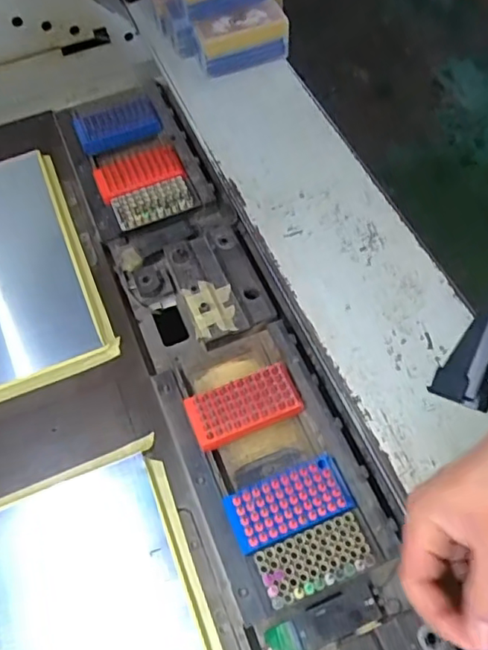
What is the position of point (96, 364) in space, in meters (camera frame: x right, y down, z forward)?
(-0.167, 0.045, 0.642)

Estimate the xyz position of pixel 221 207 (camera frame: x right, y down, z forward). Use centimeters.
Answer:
(-3.0, -15.6, 75.7)

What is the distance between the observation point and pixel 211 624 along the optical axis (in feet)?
1.618

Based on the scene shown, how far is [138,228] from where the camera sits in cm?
74.2

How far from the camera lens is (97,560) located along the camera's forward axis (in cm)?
52.7

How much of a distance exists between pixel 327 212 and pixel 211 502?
0.350 meters

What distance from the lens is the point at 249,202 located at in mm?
683

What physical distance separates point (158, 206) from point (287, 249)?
199 millimetres

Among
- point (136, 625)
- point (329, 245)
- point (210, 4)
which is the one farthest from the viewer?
point (210, 4)

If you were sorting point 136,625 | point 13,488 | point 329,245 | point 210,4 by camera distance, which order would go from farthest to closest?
point 210,4 > point 329,245 > point 13,488 > point 136,625

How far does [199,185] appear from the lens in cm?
76.8

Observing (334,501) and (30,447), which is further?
(30,447)

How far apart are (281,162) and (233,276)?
0.154 metres

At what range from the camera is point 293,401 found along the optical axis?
0.586 m

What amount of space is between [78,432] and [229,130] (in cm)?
42.1

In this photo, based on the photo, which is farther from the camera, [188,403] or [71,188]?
[71,188]

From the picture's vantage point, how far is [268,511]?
1.763 ft

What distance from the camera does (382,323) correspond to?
59.1cm

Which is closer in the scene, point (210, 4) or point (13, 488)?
point (13, 488)

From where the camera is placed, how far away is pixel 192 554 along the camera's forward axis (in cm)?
52.6

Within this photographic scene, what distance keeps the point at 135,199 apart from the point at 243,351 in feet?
0.831

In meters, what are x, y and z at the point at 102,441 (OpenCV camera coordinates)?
(-0.148, 0.122, 0.591)

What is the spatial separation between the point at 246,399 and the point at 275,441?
0.063 metres
